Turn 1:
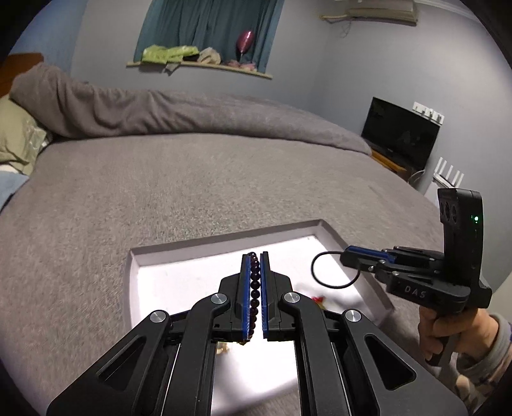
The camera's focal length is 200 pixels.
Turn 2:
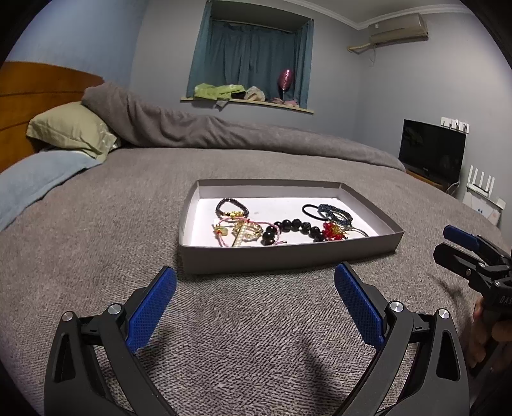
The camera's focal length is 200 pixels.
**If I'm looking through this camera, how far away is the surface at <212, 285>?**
It's about 17.3cm away.

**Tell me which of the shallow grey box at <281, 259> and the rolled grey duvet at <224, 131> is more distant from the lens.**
the rolled grey duvet

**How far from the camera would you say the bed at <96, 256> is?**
Roughly 17.0cm from the viewpoint.

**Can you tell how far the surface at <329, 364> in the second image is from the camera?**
It's 10.2cm away.

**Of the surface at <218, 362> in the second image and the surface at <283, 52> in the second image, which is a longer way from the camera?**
That would be the surface at <283, 52> in the second image.

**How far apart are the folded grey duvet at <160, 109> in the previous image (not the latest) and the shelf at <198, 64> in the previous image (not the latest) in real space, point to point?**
Roughly 153.4cm.

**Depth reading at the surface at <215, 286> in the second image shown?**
Around 17.1cm.

